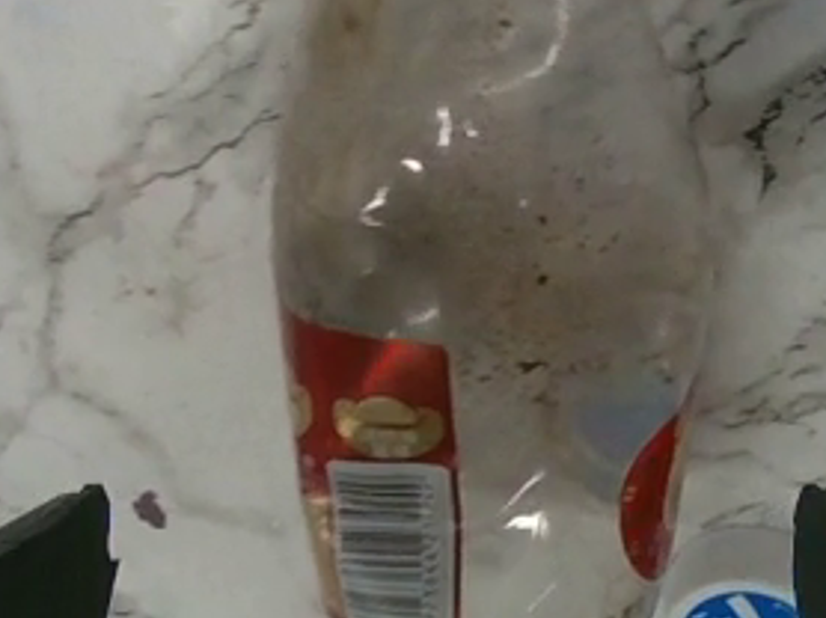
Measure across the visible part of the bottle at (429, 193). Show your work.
Physical span ≈ 5.9 cm
Opposite edges: (274, 193), (705, 193)
Span in the image = 705 − 274 = 431 px
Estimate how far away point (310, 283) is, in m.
0.154
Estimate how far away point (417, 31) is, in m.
0.140
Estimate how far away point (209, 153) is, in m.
0.203
